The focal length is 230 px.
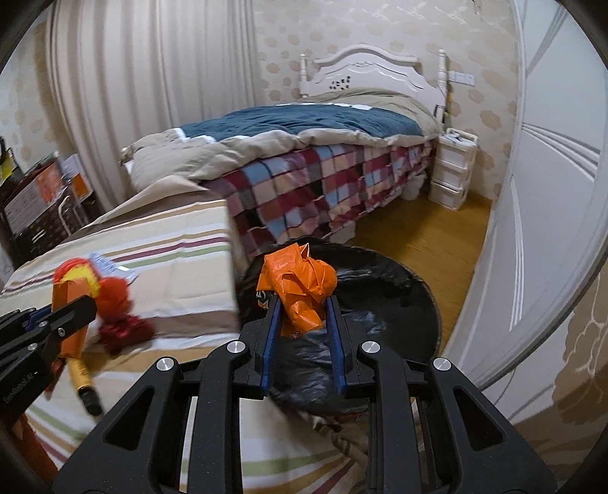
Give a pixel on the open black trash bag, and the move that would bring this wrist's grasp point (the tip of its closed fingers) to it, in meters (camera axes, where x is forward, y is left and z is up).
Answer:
(380, 296), offset (0.221, -0.117, -0.043)

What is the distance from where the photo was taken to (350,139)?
0.762 metres

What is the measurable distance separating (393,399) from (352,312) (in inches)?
12.96

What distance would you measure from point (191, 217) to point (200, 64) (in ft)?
6.975

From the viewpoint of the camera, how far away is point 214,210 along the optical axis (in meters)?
0.360

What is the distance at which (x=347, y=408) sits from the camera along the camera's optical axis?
177mm

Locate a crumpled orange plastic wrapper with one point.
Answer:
(300, 285)

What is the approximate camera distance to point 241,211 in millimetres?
575

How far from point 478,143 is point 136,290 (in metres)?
2.131

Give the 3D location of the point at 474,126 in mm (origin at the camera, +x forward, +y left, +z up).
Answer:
(1311, -1337, 939)

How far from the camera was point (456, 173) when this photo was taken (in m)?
1.369

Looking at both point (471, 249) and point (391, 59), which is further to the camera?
point (391, 59)

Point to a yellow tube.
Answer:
(82,376)

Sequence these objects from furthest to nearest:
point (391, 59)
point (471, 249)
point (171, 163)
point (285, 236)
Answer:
point (391, 59) > point (471, 249) > point (285, 236) > point (171, 163)

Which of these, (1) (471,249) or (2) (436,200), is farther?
(2) (436,200)

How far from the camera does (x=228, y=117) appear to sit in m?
1.359

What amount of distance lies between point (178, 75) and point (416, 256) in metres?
2.289

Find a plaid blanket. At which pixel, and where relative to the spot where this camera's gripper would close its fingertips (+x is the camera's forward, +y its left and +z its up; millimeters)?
(323, 182), offset (638, -61, 247)

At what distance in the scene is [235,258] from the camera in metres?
0.295

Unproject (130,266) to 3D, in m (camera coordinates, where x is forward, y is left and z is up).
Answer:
(0.257, 0.239, -0.029)

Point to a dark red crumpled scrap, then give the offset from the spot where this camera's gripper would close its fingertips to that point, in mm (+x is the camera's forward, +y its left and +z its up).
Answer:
(121, 331), offset (29, 173, -44)

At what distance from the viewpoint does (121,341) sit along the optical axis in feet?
0.514
